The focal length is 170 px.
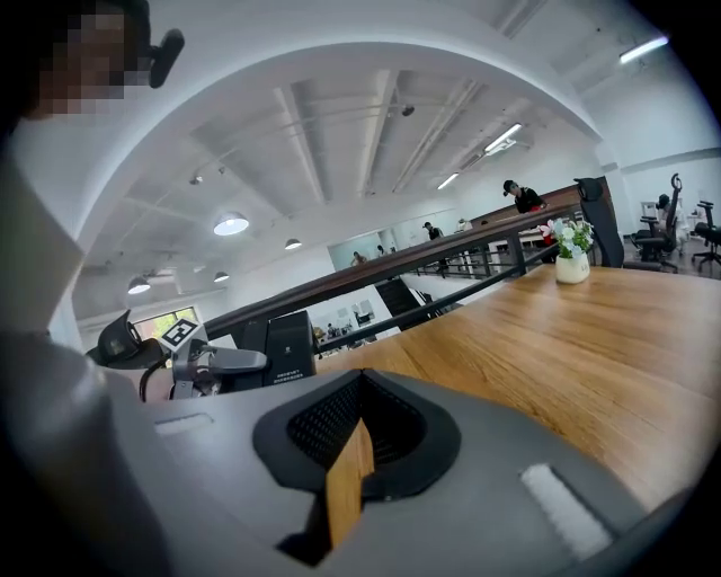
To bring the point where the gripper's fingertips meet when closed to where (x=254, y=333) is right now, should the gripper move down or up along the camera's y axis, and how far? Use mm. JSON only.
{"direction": "down", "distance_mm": 32}

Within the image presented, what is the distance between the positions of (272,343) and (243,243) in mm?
6416

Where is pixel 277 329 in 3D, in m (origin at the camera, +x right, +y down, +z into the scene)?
(-0.147, 0.075, 0.269)

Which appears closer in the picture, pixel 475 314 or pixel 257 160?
pixel 475 314

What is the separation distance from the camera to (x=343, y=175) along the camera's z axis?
171.43 inches

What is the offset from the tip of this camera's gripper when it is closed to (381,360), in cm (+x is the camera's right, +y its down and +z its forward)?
(5.1, 13.0, 29.2)

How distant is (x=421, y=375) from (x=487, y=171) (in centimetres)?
624.8

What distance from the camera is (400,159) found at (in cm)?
406.6

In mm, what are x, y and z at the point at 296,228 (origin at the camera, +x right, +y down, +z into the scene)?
(-2289, -1982, 5473)

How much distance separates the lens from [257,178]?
10.244 feet

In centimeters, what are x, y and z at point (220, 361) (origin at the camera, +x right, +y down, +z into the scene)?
(-19.9, 10.5, 18.4)

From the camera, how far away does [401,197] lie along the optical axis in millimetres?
5728

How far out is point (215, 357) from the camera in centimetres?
18.6

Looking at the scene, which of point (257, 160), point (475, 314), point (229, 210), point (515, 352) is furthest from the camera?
point (229, 210)

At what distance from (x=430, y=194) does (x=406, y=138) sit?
2.997 metres

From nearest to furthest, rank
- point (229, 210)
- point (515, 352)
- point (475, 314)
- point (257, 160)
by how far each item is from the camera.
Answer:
point (515, 352) → point (475, 314) → point (257, 160) → point (229, 210)

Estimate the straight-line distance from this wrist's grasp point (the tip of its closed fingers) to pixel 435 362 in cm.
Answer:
28.7

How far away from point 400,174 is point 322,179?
2.513 m

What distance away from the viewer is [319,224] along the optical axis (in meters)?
5.599

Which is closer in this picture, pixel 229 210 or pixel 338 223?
pixel 229 210

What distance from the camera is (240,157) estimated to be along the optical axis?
2299mm

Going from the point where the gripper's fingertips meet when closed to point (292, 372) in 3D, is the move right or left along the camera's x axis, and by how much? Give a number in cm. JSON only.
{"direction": "left", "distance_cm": 8.9}

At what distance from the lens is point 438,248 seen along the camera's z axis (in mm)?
587

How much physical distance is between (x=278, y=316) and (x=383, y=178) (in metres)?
5.753

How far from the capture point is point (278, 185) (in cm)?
372.7

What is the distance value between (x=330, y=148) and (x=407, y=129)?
1.739 metres
